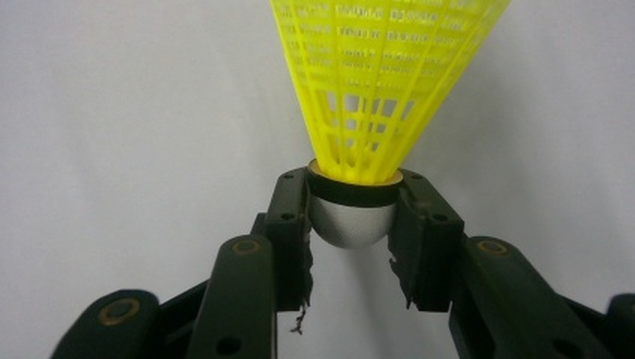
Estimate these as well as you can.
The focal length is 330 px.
Next, the distance between pixel 572,103 and pixel 126,105. Report lengths in centimeters. Answer: They're about 18.9 cm apart.
Guess how far pixel 496,60 is from the lens. Report lengths in centimeters. Answer: That's 13.3 cm.
What's the depth of pixel 572,103 in this frame in centimeters? Answer: I'd say 13.2 cm.
How far off is pixel 444,163 from pixel 496,60 in centimeters? Answer: It comes to 4.8 cm.
what is distance of pixel 444,163 to the camera
Report lengths in centimeters. Answer: I'd say 13.5 cm.
Could you check if pixel 153,195 is closer to the camera than 8 cm? Answer: No.
